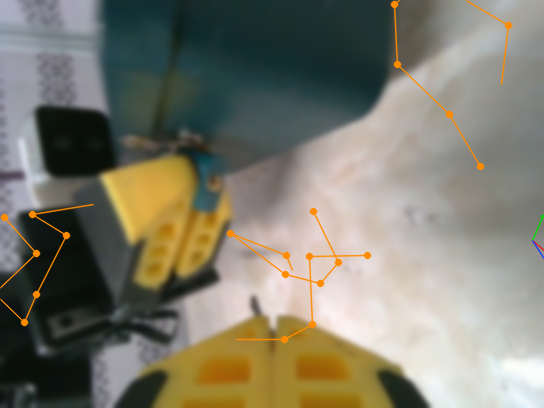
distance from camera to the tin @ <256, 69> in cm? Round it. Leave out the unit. 8
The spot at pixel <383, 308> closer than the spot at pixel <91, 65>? yes
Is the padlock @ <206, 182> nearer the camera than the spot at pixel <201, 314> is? yes
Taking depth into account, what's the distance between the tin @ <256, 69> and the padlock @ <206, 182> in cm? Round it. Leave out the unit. 7
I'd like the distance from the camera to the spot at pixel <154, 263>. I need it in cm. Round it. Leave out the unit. 16
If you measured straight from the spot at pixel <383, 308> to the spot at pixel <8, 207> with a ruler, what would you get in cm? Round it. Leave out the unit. 78
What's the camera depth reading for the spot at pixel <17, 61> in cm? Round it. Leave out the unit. 71
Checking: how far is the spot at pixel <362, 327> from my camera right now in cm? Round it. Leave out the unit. 16
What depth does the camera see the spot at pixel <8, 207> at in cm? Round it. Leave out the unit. 67
